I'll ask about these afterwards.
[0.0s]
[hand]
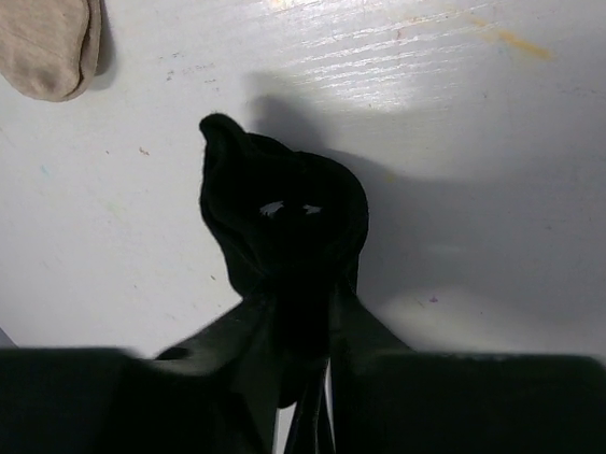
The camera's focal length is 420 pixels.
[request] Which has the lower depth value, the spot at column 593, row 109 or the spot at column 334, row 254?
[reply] spot at column 593, row 109
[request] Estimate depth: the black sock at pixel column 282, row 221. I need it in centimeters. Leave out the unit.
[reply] 13.7
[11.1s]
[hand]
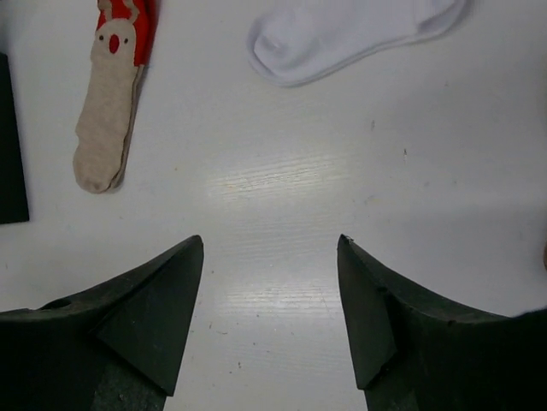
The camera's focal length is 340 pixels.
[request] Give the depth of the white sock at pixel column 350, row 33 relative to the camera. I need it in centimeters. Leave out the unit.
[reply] 27.7
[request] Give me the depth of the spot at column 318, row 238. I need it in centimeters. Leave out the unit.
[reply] 31.1
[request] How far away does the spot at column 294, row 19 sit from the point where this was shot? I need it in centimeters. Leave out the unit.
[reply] 29.5
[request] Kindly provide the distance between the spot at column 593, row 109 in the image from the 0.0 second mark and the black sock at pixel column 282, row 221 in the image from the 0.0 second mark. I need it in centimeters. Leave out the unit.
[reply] 9.1
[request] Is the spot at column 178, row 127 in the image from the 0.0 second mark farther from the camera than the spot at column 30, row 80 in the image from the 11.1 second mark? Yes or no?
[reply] No.
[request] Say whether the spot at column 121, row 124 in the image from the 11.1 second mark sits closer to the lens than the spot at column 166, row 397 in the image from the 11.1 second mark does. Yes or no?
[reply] No.
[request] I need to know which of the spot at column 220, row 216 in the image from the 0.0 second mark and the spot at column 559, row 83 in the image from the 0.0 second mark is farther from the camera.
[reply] spot at column 220, row 216 in the image from the 0.0 second mark
